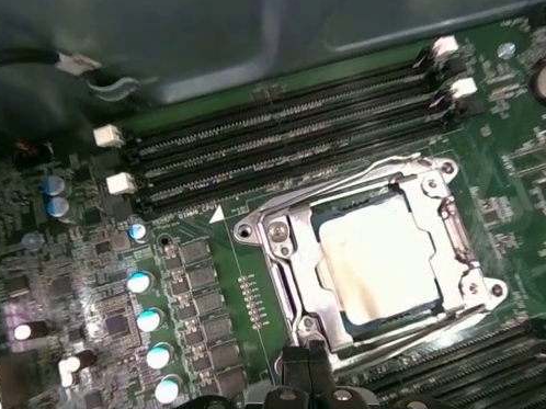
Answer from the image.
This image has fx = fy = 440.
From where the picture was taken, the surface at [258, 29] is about 16.2 centimeters away.
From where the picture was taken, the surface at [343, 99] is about 19.4 centimeters away.
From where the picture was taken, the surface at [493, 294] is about 18.2 centimeters away.
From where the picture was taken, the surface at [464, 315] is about 17.8 centimeters away.
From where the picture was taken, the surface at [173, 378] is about 16.5 centimeters away.
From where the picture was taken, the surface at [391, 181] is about 18.5 centimeters away.
